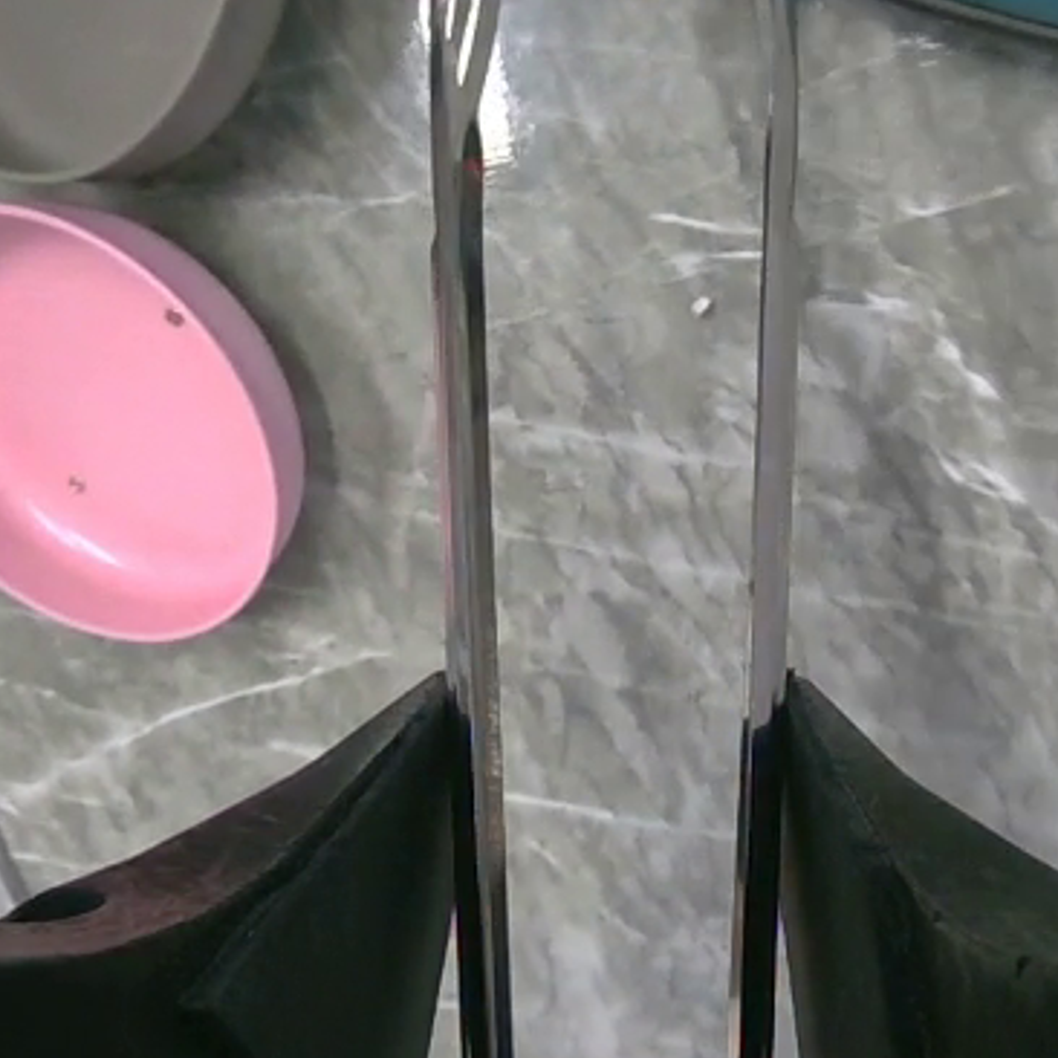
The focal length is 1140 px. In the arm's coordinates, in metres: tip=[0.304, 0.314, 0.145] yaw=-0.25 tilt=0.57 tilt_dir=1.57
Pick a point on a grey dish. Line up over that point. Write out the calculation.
Grey dish: pixel (73, 21)
Spot straight below the gripper: (730, 460)
Error right in the image ≈ -0.151 m
Error up in the image ≈ 0.100 m
Image right, in the arm's axes = (cos(yaw), sin(yaw)) = (cos(-0.25), sin(-0.25)) = (0.969, -0.247)
Image up, in the arm's axes = (-sin(yaw), cos(yaw)) = (0.247, 0.969)
Move = error right · image right + error up · image up = -0.151 · (0.969, -0.247) + 0.100 · (0.247, 0.969) = (-0.122, 0.134) m
New position = tip + move = (0.304, 0.314) + (-0.122, 0.134) = (0.182, 0.448) m
Distance to move = √((-0.122)² + 0.134²) = 0.181 m
Lined up before moving (within 0.02 m)? 0.181 ≥ 0.02, so no
